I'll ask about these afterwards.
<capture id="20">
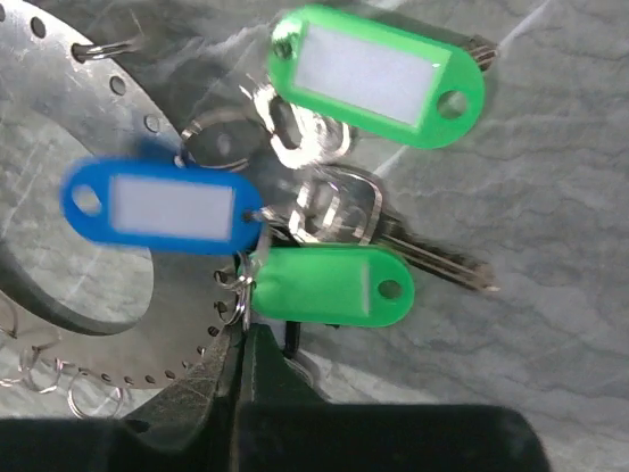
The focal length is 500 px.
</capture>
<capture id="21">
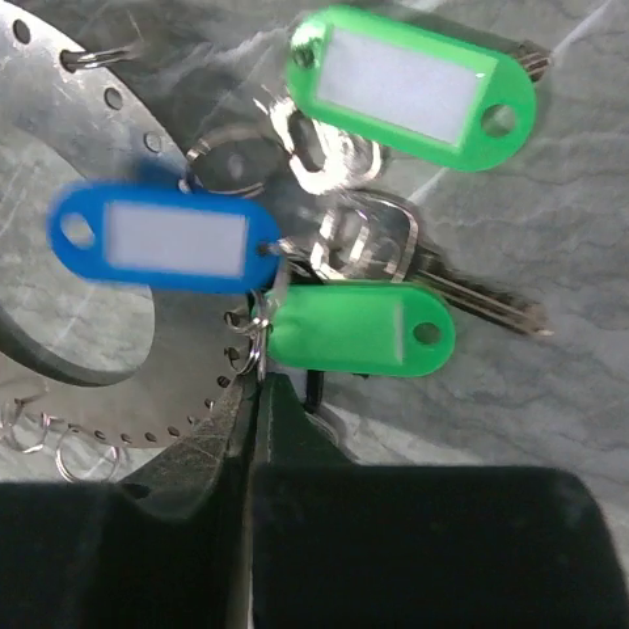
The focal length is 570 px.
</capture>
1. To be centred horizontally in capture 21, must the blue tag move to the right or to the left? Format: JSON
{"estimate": "right"}
